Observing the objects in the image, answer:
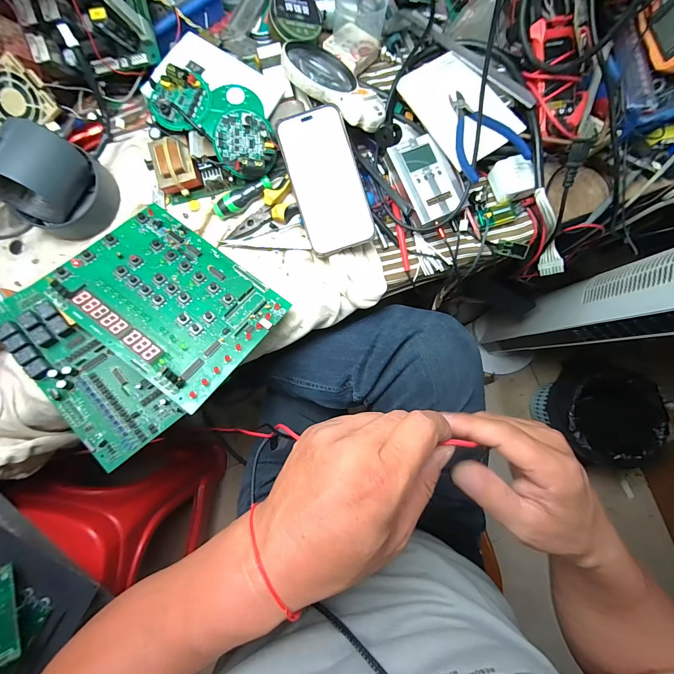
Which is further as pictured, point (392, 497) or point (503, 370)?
point (503, 370)

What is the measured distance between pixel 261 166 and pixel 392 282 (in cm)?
21.2

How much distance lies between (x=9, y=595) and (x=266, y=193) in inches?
25.79

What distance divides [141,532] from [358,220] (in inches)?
28.89

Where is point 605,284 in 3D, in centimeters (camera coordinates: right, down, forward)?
(47.8, -9.4, 57.3)

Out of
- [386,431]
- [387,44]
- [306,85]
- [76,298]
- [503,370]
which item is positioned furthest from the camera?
[503,370]

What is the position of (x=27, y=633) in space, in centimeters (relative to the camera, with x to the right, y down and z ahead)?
(-44.0, 42.2, 45.8)

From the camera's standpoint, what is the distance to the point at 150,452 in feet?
2.426

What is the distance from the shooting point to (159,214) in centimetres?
39.0

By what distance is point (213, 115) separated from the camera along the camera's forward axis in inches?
14.80

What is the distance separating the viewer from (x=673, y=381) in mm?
1054

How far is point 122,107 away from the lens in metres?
0.427

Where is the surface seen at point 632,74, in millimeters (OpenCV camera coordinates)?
(342, -304, 372)

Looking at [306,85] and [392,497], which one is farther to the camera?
[306,85]

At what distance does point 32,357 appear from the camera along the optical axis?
343mm

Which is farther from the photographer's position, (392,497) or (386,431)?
(386,431)

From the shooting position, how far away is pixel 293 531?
0.173 meters

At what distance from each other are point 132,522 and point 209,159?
673 millimetres

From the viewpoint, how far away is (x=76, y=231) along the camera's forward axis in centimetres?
39.8

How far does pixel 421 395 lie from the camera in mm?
393

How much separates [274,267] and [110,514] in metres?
0.597

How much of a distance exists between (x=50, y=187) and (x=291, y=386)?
361 mm

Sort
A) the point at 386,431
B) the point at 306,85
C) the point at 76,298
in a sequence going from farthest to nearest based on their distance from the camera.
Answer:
1. the point at 306,85
2. the point at 76,298
3. the point at 386,431
